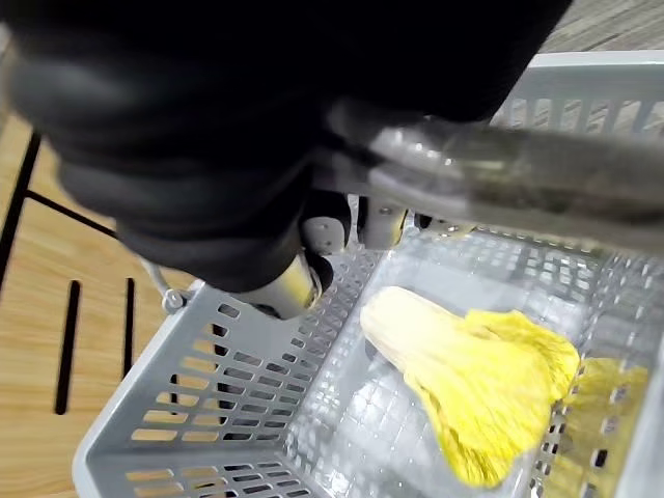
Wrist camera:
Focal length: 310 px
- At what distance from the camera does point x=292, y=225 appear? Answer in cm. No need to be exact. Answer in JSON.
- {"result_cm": 7}
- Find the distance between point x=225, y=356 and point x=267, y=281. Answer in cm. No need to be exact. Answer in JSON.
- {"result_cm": 20}
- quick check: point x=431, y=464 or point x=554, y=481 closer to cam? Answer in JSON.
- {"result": "point x=554, y=481"}
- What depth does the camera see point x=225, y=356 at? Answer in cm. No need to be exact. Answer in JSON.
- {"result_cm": 26}
